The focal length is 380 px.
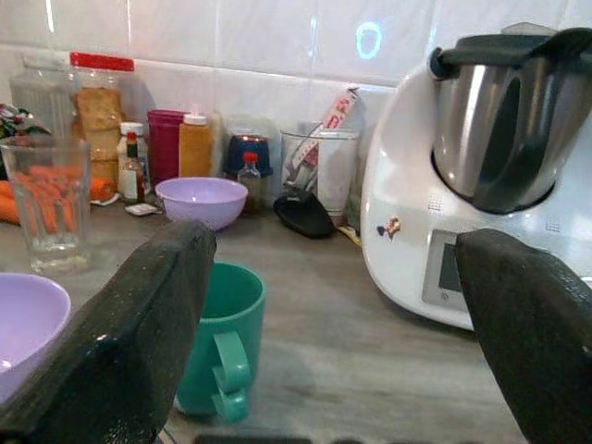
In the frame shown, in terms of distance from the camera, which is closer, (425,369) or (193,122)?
(425,369)

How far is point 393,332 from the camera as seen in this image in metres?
0.39

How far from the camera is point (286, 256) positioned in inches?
20.98

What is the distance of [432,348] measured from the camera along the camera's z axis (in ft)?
1.22

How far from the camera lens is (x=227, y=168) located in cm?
66.7

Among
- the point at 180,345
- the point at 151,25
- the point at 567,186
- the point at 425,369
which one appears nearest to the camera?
the point at 180,345

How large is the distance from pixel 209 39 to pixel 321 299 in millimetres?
528

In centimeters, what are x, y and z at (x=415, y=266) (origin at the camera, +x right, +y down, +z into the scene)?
(13.0, 5.3, 40.8)

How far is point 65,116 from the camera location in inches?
27.39

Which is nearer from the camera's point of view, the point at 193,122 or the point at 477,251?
the point at 477,251

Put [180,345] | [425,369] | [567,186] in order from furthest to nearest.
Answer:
[567,186]
[425,369]
[180,345]

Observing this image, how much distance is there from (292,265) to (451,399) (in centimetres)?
25.2

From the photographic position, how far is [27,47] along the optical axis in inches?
30.34

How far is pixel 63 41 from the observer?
2.460ft

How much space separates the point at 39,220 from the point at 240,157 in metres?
0.32

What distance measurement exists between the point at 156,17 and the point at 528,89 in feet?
2.11

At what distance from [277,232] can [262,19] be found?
1.249 ft

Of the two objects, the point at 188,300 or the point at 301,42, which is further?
the point at 301,42

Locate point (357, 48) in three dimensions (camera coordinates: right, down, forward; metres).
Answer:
(0.107, -0.292, 0.650)

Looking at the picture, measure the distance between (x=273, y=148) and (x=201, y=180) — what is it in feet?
0.46

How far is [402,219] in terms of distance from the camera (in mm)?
433

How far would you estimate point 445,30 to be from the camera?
0.62m

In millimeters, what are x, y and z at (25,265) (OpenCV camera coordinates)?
(-317, 57, 441)
